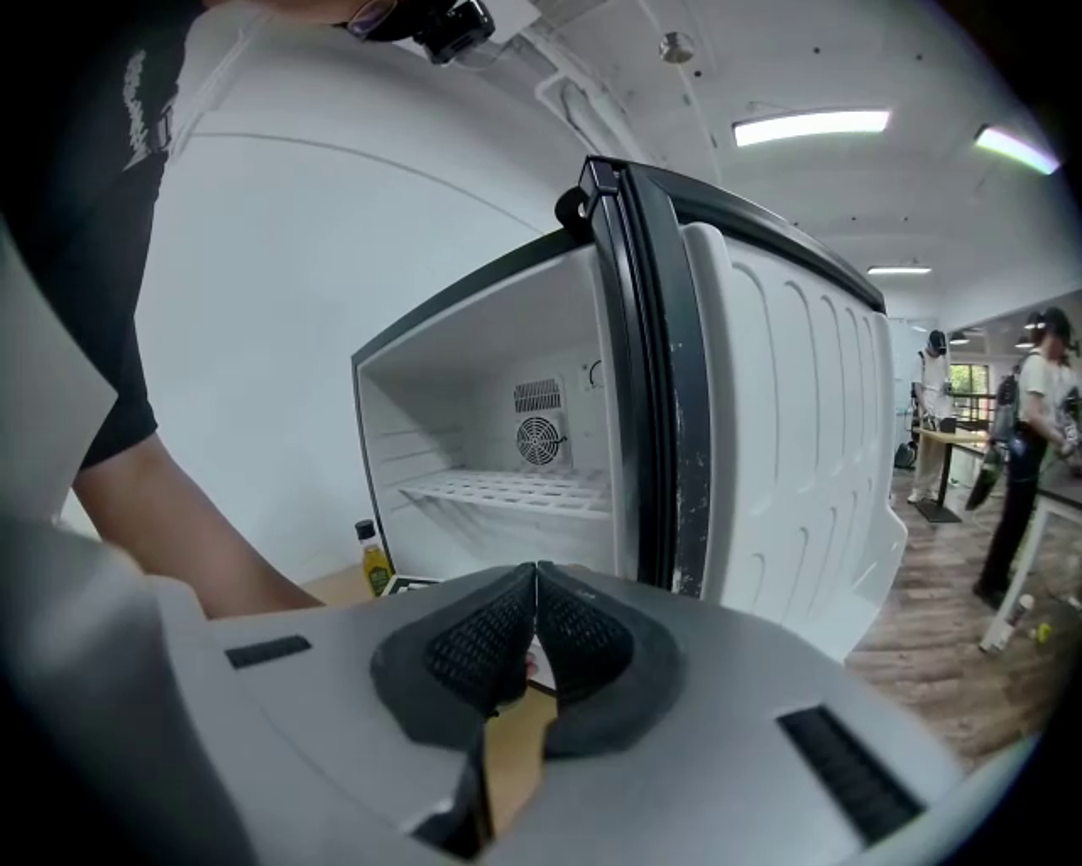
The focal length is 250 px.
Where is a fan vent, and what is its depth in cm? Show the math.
Pixel: (538, 440)
Endpoints: (521, 424), (554, 457)
Size in the image = sqrt((554 - 521)^2 + (457 - 424)^2) = 47 px
Real size: about 8.0 cm
Distance from the camera = focal length * real size / size in the image = 250 * 8.0 / 47 = 42.6 cm
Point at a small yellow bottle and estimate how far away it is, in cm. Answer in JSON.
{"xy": [377, 569], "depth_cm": 37.0}
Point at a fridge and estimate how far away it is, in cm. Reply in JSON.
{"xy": [655, 394], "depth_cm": 9.8}
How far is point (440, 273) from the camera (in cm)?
78.2
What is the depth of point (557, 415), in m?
0.390
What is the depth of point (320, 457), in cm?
52.8
